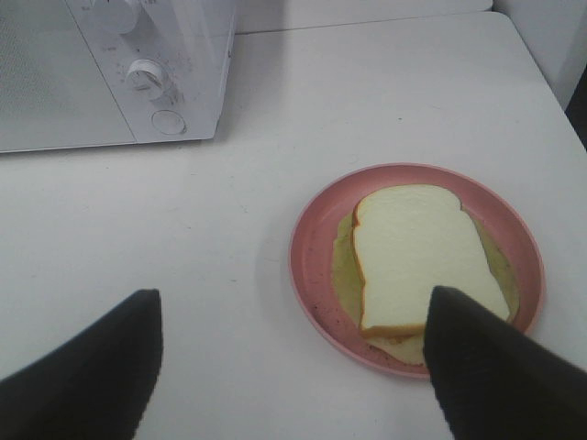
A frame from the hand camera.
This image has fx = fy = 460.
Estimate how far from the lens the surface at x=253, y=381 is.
0.372 m.
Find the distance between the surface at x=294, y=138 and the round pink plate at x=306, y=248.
0.163 m.
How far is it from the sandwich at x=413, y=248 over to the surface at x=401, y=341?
0.075 m.
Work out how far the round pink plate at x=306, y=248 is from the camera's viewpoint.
0.434 m.
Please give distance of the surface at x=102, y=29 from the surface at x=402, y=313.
0.361 m.
